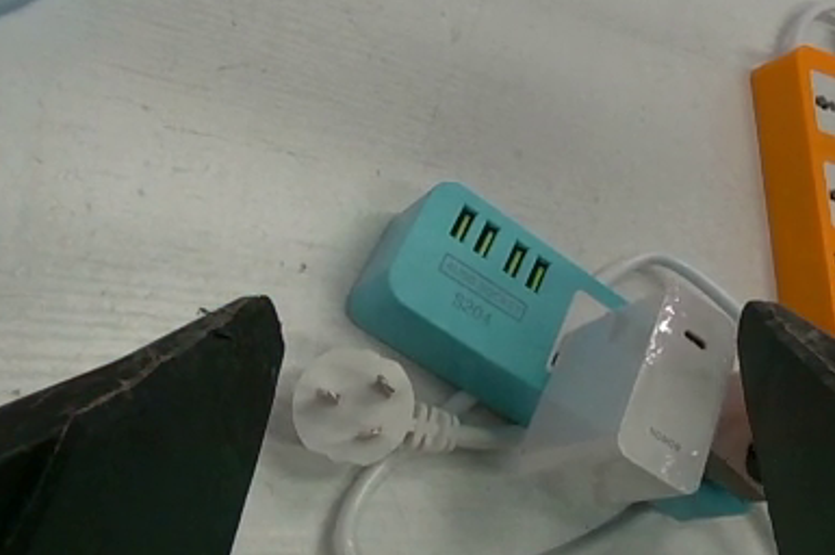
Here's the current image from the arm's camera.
Which item is farther from the fingertips of the robot's gripper, the teal power strip seen at (463, 291) or the orange power strip seen at (810, 120)?

the orange power strip

To end up at the orange power strip seen at (810, 120), does the white charger block seen at (623, 428) have to move farther from the camera or closer to it?

farther

Hey, the gripper's getting a bit close to the white charger block seen at (623, 428) — which way should it scoot sideways to line up?

right

vertically in the picture, does the white charger block seen at (623, 428) go down or up to reach the teal power strip seen at (463, 291)?

up

